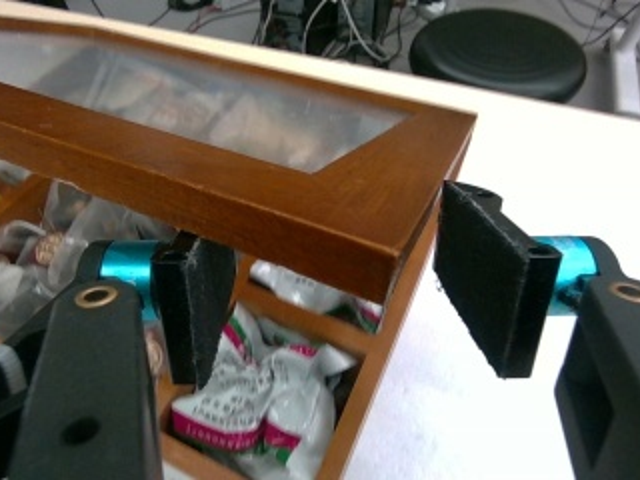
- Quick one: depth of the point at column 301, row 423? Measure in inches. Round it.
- 6 in
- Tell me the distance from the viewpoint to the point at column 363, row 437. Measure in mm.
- 188 mm
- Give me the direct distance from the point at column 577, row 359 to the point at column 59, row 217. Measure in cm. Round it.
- 21 cm
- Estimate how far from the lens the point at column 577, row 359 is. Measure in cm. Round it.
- 7 cm
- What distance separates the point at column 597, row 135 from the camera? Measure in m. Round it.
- 0.33 m
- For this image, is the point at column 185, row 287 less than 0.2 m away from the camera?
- Yes
